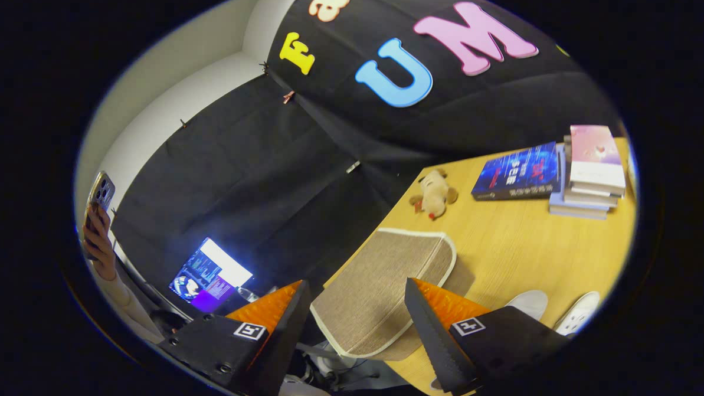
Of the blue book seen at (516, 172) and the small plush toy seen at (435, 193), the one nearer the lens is the blue book.
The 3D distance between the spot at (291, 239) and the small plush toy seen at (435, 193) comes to 84.7 centimetres.
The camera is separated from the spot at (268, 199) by 108.0 centimetres.
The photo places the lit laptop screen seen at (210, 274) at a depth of 75.1 centimetres.
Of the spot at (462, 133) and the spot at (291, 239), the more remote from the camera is the spot at (291, 239).
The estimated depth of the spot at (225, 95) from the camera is 107.2 centimetres.
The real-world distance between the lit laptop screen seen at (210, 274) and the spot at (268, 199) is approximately 62.0 centimetres.
